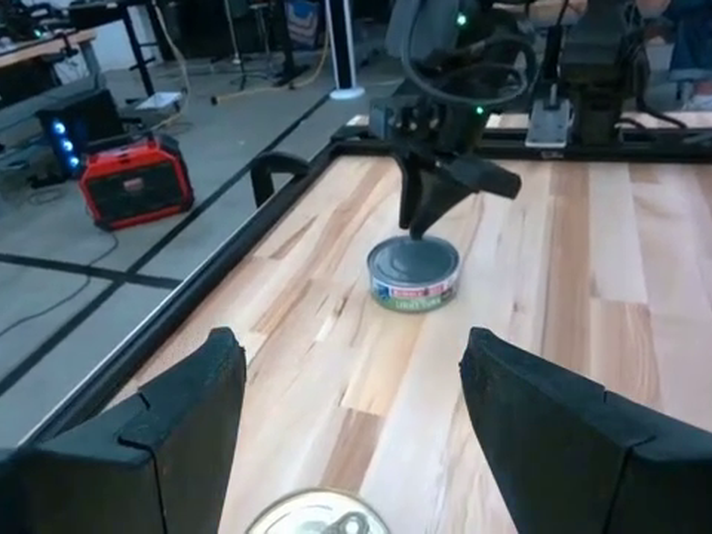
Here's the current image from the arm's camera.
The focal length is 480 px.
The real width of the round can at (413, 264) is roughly 82 mm.
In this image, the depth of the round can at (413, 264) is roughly 461 mm.
